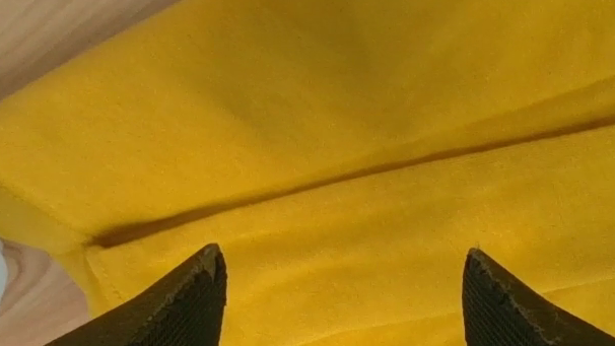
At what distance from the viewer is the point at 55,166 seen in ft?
0.63

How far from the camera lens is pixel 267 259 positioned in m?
0.20

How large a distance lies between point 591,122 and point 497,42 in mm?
34

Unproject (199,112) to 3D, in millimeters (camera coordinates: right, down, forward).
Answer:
(-28, -16, 176)

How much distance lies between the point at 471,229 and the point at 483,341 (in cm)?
6.5

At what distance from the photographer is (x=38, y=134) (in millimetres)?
185

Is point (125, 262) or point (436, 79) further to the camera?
point (125, 262)

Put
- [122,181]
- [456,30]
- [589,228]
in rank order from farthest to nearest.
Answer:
1. [122,181]
2. [589,228]
3. [456,30]

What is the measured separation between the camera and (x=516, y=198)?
173mm

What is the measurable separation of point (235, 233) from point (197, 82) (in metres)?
0.05

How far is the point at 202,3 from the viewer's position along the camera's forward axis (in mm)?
160

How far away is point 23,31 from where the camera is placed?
187 millimetres

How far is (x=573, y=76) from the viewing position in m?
0.15

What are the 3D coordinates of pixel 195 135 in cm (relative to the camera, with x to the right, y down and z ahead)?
(-3.0, -1.0, 18.1)

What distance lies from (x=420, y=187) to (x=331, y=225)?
0.03 meters

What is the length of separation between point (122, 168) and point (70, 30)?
0.04m

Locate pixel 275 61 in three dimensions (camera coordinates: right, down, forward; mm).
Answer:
(-8, -28, 164)

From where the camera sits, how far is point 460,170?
173 mm

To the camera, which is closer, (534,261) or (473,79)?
(473,79)

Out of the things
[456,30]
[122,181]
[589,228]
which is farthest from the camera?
[122,181]

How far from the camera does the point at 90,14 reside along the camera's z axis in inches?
7.03

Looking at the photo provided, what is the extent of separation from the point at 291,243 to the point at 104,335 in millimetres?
108

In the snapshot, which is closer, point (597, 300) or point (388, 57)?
point (388, 57)
